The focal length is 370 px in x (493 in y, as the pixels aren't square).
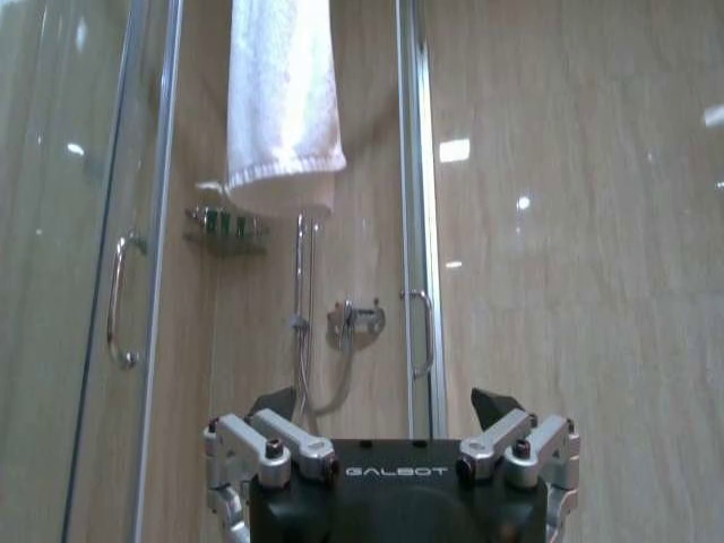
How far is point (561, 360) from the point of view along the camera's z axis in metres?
1.132

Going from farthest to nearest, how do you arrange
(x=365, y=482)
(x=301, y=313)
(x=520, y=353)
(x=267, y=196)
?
(x=301, y=313) → (x=520, y=353) → (x=267, y=196) → (x=365, y=482)

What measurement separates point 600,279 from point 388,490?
1247mm

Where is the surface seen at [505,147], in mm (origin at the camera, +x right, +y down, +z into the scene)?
(479, -336, 1286)

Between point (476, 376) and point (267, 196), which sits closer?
point (267, 196)

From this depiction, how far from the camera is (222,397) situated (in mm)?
1400

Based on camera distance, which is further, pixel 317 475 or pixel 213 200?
pixel 213 200

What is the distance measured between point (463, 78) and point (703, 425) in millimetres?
1092

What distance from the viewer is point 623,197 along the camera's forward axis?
116.4 centimetres

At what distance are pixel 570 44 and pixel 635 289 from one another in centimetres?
67.1

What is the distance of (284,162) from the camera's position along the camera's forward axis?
0.505 metres

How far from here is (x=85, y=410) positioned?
53.7 centimetres

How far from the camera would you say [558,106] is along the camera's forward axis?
1.265 m

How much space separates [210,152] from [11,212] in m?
0.790

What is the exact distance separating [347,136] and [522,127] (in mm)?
637

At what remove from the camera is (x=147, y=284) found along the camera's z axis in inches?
22.61

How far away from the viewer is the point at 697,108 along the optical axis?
1.160 meters

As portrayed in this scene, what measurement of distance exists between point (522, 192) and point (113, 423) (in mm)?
1201

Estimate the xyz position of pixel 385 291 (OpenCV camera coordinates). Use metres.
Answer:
(0.064, 0.040, 1.331)

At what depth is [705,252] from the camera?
3.566 ft

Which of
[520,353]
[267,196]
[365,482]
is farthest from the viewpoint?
[520,353]

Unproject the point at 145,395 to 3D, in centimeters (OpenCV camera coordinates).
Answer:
(-33.3, 13.4, 54.9)

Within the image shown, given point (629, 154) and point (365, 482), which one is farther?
point (629, 154)
